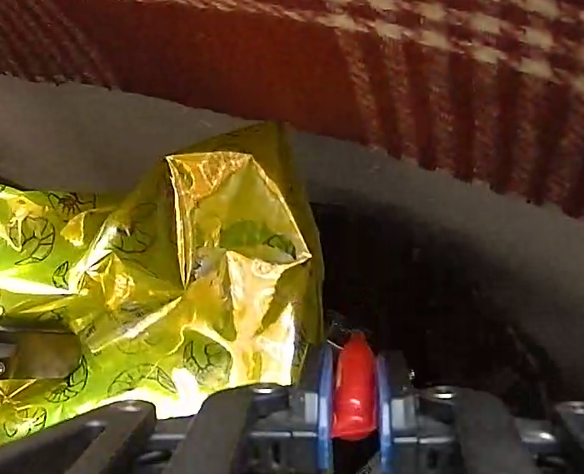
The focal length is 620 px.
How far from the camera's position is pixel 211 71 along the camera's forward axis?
21.1 cm

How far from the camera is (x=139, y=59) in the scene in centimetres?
22.7

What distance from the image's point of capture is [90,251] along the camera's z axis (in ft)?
0.721

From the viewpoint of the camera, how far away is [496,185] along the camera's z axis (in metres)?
0.195

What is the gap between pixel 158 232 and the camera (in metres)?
0.227

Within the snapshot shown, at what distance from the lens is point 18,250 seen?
0.668ft

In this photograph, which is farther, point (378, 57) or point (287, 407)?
point (378, 57)

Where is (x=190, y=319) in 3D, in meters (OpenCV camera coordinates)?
(-0.034, 0.027, 0.201)

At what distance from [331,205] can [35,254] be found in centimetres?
19.9

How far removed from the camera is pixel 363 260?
37.8 cm

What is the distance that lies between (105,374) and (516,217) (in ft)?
0.693

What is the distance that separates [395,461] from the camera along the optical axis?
93 mm

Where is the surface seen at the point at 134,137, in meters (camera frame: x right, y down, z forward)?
(-0.130, -0.080, 0.496)

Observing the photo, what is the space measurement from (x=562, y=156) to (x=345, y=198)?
221mm

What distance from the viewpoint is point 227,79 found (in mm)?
213

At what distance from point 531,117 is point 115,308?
0.152 metres

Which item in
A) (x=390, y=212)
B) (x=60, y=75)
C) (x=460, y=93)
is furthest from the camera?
(x=390, y=212)

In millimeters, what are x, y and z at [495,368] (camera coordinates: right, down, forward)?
(116, 77, 339)

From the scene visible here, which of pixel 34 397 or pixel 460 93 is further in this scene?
pixel 34 397

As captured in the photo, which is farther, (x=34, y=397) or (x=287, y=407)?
(x=34, y=397)

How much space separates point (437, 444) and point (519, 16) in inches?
3.60

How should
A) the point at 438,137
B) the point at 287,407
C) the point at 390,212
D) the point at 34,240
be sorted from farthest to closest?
1. the point at 390,212
2. the point at 34,240
3. the point at 438,137
4. the point at 287,407

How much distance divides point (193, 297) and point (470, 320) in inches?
7.57
